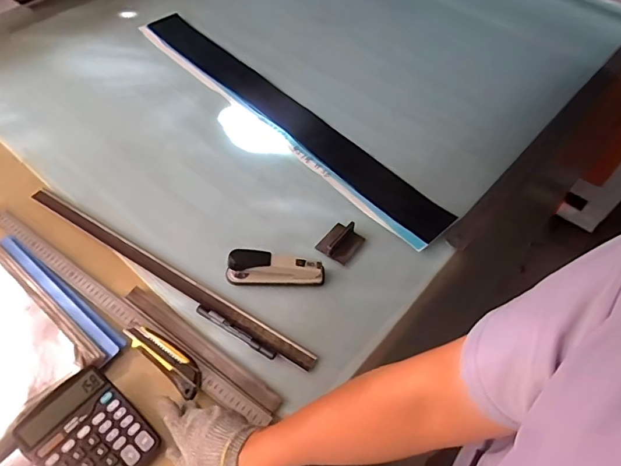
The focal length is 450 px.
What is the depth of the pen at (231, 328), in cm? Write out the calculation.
Edge pixels: (197, 306), (276, 357)
True size across the line of sight ≈ 13.7 cm
Size in pixels = √((276 − 197)² + (357 − 306)²) = 94 px
Depth = focal length × true size ÷ size in pixels = 450 × 13.7 ÷ 94 = 65.6 cm
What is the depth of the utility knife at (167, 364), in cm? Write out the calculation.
Edge pixels: (127, 328), (196, 394)
True size across the line of sight ≈ 13.3 cm
Size in pixels = √((196 − 127)² + (394 − 328)²) = 95 px
Depth = focal length × true size ÷ size in pixels = 450 × 13.3 ÷ 95 = 63.0 cm
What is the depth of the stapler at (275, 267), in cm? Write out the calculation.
Edge pixels: (227, 266), (324, 268)
True size across the line of sight ≈ 15.3 cm
Size in pixels = √((324 − 227)² + (268 − 266)²) = 97 px
Depth = focal length × true size ÷ size in pixels = 450 × 15.3 ÷ 97 = 71.0 cm
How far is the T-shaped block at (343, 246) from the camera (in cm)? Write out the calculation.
Edge pixels: (354, 222), (325, 255)
True size across the line of sight ≈ 7.4 cm
Size in pixels = √((354 − 325)² + (255 − 222)²) = 44 px
Depth = focal length × true size ÷ size in pixels = 450 × 7.4 ÷ 44 = 75.7 cm
